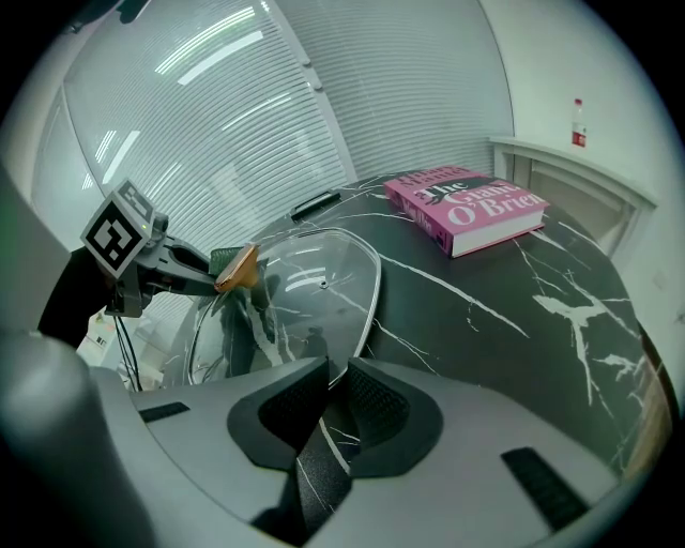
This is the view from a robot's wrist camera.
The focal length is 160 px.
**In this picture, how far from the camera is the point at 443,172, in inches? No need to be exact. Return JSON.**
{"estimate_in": 10}

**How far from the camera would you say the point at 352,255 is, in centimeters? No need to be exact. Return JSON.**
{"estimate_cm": 21}

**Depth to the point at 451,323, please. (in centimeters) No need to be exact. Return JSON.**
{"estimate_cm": 11}

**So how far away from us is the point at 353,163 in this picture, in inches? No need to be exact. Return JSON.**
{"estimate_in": 22}

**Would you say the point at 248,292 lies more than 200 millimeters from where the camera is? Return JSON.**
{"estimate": true}

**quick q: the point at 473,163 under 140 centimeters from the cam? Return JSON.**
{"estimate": true}

